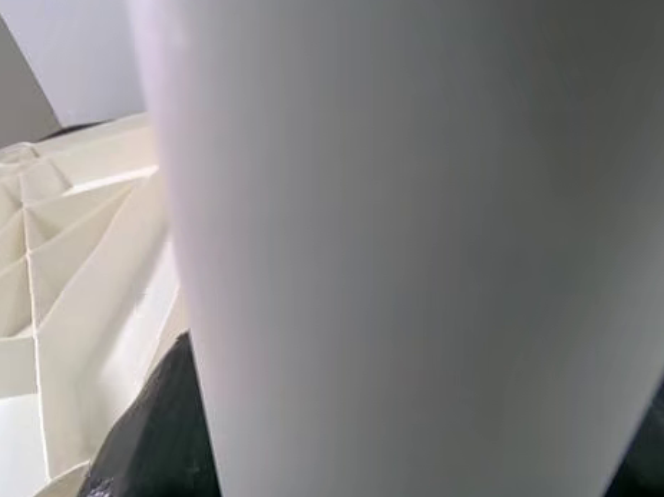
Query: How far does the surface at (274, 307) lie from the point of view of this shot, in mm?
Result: 54 mm.
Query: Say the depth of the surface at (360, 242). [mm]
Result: 49 mm.
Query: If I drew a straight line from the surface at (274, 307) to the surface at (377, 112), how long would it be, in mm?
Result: 20 mm.
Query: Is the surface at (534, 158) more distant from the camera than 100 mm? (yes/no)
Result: No.
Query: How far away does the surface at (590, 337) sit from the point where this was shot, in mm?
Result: 52 mm.
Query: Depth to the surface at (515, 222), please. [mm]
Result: 47 mm.
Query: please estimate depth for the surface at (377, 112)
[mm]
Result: 44 mm.
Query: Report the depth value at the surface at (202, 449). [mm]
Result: 61 mm.
